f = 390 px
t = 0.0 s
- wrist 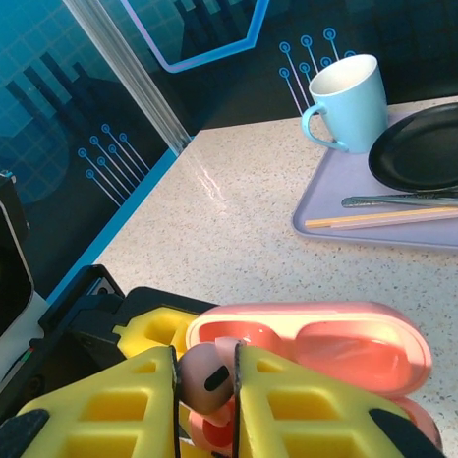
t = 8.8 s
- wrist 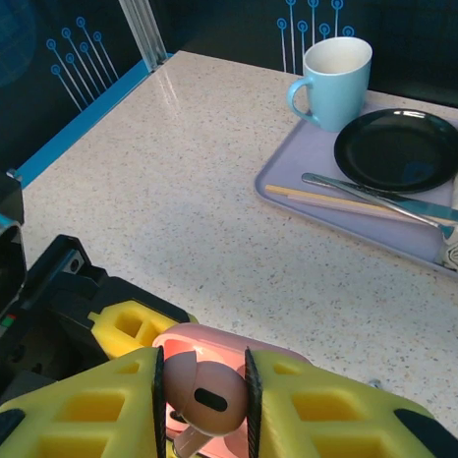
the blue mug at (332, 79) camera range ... 471 mm
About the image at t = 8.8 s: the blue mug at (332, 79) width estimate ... 92 mm
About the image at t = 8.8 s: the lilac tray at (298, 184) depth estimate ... 512 mm
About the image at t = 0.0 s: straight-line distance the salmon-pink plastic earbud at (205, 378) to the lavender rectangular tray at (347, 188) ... 447 mm
